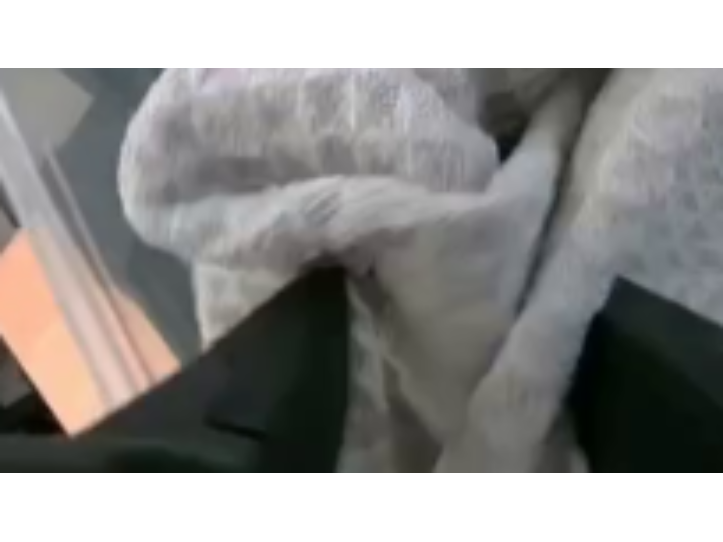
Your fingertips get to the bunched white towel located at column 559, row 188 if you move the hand 13 millimetres right, 21 millimetres up and 7 millimetres back.
